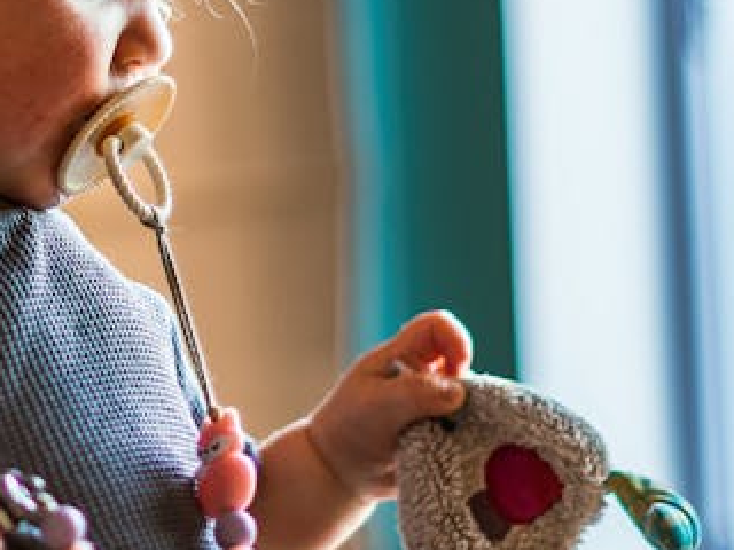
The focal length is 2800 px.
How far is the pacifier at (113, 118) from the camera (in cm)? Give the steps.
Edge pixels: (58, 190), (174, 78)
Physical size ~ 5.8 cm
Size in pixels = sqrt((174 - 58)**2 + (190 - 78)**2) = 161 px
Distance from the camera = focal length * physical size / size in pixels = 2800 * 5.8 / 161 = 100.9 cm
